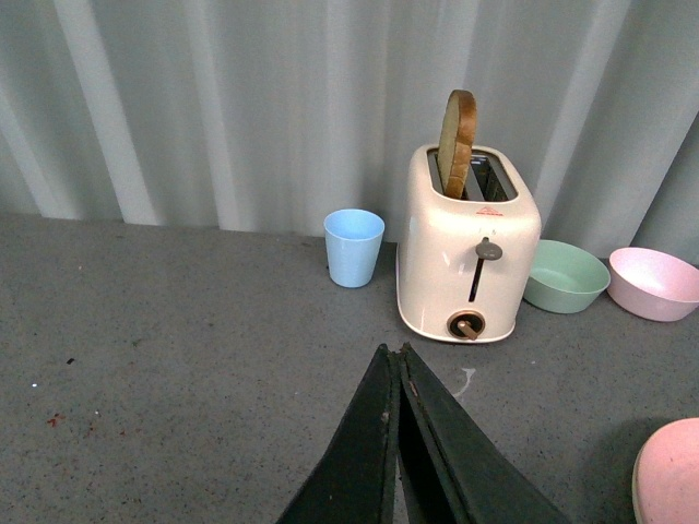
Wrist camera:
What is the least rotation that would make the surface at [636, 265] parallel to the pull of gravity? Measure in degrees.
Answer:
36 deg
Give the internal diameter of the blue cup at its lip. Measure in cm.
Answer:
7.8 cm
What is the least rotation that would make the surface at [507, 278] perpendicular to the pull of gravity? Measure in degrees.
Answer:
87 deg
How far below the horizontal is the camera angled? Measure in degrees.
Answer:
33 deg
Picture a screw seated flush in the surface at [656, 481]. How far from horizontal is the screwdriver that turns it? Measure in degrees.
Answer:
53 deg
